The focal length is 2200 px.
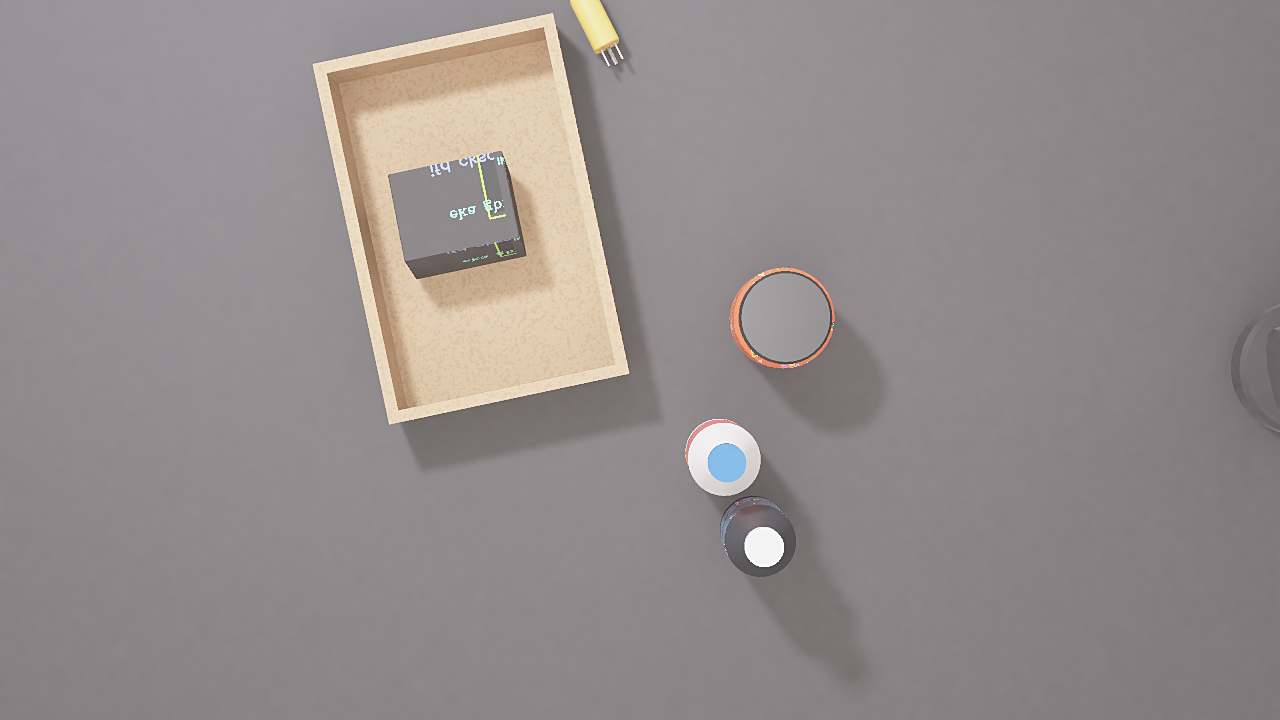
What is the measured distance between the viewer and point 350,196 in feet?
5.891

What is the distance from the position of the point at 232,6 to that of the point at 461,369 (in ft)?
1.194

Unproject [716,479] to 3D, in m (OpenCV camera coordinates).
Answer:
(0.060, 0.094, 1.725)

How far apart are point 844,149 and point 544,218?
0.857 ft

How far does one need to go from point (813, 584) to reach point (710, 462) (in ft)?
0.738

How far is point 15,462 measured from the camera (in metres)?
1.872

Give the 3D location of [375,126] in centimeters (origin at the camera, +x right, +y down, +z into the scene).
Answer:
(-22.4, -19.8, 186.7)

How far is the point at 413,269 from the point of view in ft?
5.967

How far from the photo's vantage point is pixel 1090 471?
6.142ft

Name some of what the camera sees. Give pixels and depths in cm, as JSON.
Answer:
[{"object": "charger", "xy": [597, 27], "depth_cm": 183.4}, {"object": "bottle", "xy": [757, 536], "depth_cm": 170.0}]

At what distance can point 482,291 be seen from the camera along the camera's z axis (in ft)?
6.129

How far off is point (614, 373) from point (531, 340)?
105mm

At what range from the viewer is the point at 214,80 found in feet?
6.135

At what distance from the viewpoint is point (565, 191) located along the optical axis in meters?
1.868

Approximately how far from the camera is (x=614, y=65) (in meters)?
1.857
